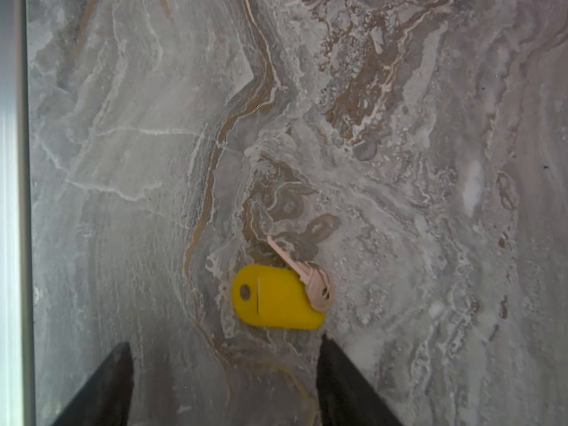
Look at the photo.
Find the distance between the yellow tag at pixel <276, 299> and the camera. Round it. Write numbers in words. fourteen centimetres
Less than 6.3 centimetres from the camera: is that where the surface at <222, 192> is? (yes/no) no
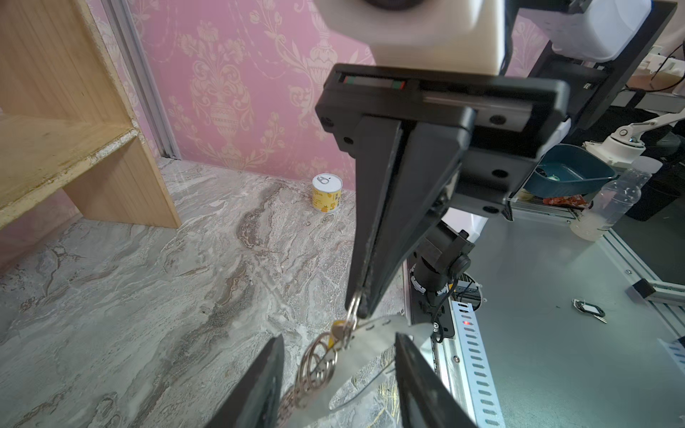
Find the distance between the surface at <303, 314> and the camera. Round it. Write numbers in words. forty-two centimetres
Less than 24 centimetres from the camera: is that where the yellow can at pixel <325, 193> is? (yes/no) no
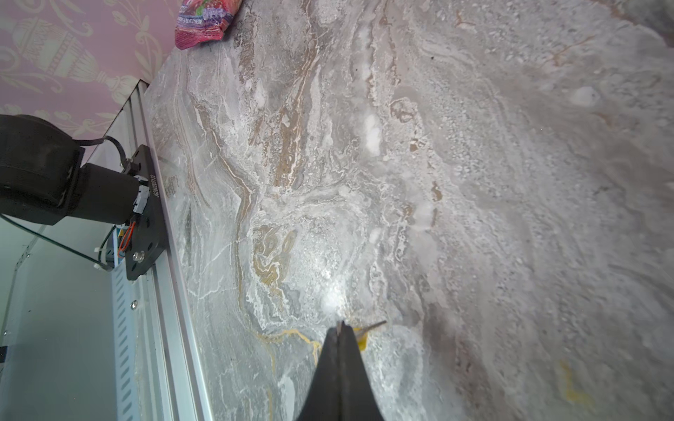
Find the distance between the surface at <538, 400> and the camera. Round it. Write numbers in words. ten centimetres
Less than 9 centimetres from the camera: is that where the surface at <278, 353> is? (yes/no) no
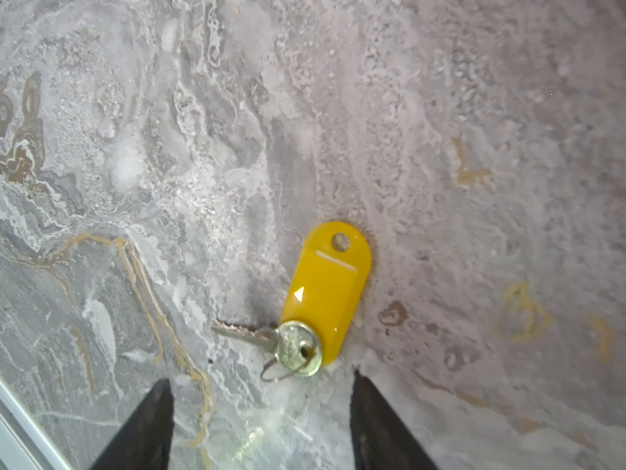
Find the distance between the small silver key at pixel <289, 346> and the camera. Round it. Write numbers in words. twelve centimetres
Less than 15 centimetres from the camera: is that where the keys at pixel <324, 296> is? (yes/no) yes
